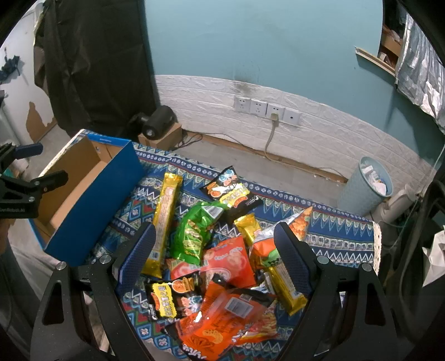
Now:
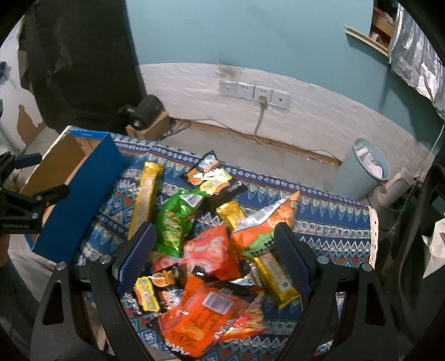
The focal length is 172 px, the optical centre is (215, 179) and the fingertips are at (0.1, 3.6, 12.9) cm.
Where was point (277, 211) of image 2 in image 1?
[292, 224]
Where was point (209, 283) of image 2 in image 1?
[229, 290]
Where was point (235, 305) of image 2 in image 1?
[254, 309]
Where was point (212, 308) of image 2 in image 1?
[234, 313]
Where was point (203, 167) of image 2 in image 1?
[223, 181]
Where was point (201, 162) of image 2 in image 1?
[221, 176]
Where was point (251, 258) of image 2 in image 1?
[266, 268]
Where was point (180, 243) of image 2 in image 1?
[200, 252]
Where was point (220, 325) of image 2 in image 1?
[238, 329]
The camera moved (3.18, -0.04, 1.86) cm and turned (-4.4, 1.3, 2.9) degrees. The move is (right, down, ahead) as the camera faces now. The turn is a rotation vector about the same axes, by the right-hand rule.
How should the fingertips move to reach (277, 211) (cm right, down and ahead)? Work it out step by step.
Same point in image 1: (292, 224)
Lens distortion: too large to triangulate
Depth by eye: about 25.5 cm
Right of the camera: about 9.8 cm
Down from the camera: about 5.0 cm
Offset = (right, down, depth) - fingertips = (9.8, 5.0, 25.5) - (0.1, 3.6, 12.9) = (9.7, 1.4, 12.6) cm
Between the fingers? no
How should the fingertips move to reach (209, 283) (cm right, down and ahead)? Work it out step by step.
Same point in image 1: (229, 290)
Lens distortion: too large to triangulate
Depth by eye: about 20.5 cm
Right of the camera: about -0.7 cm
Down from the camera: about 14.2 cm
Offset = (right, down, depth) - fingertips = (-0.7, 14.2, 20.5) - (0.1, 3.6, 12.9) = (-0.8, 10.6, 7.6) cm
Between the fingers? no
